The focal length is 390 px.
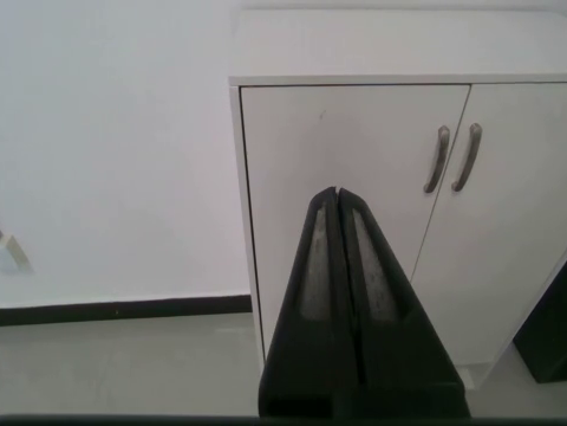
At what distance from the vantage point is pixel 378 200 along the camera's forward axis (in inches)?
18.92

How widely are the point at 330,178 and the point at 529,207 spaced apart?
0.289m

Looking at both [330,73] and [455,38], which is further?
[455,38]

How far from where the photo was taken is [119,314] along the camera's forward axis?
1.023 meters

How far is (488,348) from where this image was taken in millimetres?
756

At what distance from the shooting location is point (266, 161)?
42.7 centimetres

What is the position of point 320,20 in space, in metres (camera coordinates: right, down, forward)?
(0.051, -0.264, 0.535)

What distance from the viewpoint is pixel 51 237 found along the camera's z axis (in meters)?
0.863

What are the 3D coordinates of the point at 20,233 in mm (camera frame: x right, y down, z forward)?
(-558, 44, 852)

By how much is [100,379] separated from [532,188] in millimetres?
974

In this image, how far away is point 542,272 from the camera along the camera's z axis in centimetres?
60.4

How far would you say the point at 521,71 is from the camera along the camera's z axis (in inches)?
15.57

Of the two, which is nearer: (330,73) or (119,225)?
(330,73)

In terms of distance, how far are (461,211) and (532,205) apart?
0.101m

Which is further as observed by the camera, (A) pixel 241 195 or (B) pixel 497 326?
(B) pixel 497 326

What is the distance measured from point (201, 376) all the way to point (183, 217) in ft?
1.285

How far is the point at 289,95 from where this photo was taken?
383mm

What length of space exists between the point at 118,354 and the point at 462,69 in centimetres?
96.6

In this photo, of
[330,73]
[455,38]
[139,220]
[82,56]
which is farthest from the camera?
[139,220]

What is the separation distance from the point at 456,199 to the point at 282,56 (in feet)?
0.918

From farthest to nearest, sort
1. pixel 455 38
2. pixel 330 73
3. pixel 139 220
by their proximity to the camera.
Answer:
1. pixel 139 220
2. pixel 455 38
3. pixel 330 73

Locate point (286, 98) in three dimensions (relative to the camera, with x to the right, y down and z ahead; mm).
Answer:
(3, -112, 385)

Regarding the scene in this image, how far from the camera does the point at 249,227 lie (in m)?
0.477
